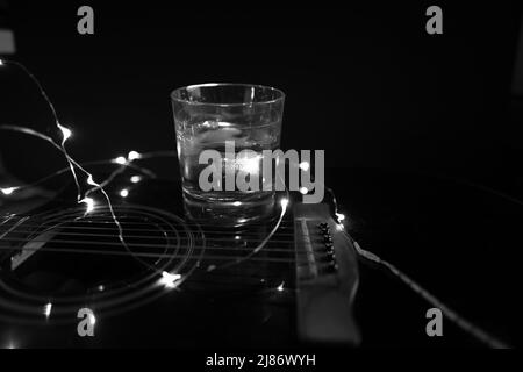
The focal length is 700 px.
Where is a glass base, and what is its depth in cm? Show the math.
Pixel: (229, 209)
Endpoints: (185, 209), (274, 209)
Size in pixels = 274 - 185 = 89 px
Actual size ≈ 6.6 cm
Depth = focal length · actual size / size in pixels = 700 · 6.6 / 89 = 51.9 cm
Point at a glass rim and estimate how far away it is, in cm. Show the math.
Pixel: (228, 84)
Endpoints: (171, 94), (284, 94)
Size in pixels = 284 - 171 = 113 px
Actual size ≈ 8.3 cm
Depth = focal length · actual size / size in pixels = 700 · 8.3 / 113 = 51.4 cm
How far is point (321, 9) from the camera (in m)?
0.606
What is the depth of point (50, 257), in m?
0.464
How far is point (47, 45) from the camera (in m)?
0.651
